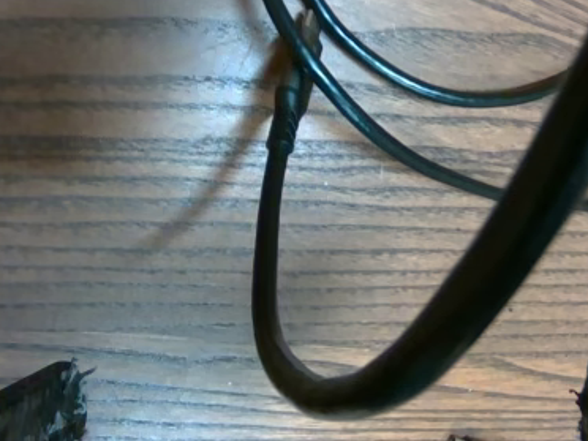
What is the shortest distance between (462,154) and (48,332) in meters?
0.138

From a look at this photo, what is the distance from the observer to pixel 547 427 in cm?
21.4

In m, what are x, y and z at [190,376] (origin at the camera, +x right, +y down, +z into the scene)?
(-0.032, 0.049, 0.164)

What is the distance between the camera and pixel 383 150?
0.163 m

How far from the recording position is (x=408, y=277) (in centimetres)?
17.6

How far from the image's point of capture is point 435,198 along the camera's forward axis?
6.76 inches

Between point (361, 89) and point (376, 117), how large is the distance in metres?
0.010

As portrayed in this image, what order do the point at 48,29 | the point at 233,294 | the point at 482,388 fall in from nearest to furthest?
the point at 48,29
the point at 233,294
the point at 482,388

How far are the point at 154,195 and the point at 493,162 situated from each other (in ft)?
0.371

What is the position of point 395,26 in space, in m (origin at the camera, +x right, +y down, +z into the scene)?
(0.031, -0.059, 0.154)

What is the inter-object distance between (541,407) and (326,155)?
0.481 ft

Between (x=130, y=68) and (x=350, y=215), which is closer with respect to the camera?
(x=130, y=68)

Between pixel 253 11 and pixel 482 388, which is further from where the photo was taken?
pixel 482 388

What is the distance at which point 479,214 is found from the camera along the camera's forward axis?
0.584ft

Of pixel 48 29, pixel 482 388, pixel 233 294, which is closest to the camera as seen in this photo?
pixel 48 29

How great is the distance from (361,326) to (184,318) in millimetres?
59

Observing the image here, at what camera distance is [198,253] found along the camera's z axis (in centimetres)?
15.5

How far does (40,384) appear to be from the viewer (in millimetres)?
86

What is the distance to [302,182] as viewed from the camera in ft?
0.518

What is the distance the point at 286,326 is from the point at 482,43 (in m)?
0.113

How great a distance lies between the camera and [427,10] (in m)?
0.155

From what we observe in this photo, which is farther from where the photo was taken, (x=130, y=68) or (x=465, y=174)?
(x=465, y=174)

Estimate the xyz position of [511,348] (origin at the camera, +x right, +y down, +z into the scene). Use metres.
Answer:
(0.086, 0.051, 0.197)
